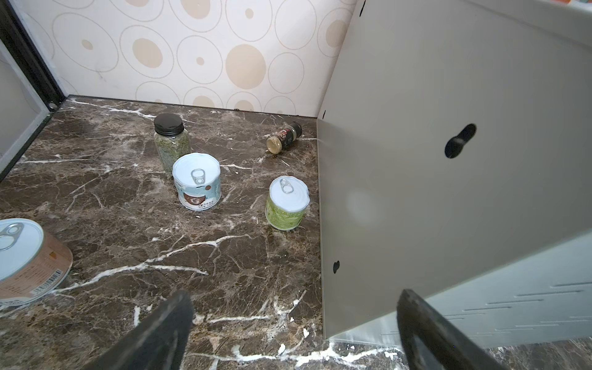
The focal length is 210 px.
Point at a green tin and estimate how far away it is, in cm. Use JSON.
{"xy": [287, 202], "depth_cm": 35.6}
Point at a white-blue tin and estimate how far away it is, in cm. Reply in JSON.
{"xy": [196, 181], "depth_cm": 33.9}
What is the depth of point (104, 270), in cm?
28.8
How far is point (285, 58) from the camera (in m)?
0.56
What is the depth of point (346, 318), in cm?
24.5
